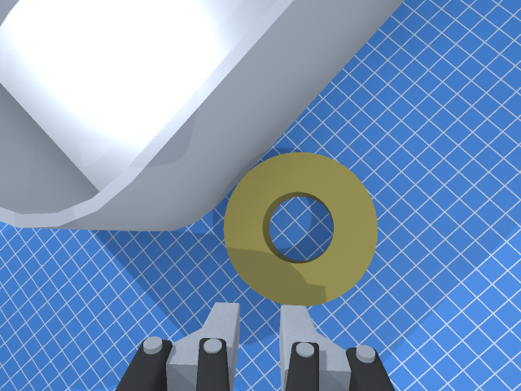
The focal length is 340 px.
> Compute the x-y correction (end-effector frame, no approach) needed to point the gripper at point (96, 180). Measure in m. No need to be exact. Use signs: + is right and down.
-0.09, -0.02
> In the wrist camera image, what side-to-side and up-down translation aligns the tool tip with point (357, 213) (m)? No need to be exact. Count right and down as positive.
+0.04, -0.02
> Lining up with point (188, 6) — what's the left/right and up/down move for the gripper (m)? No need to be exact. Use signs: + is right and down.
-0.04, -0.12
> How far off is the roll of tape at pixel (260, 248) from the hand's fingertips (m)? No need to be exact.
0.05
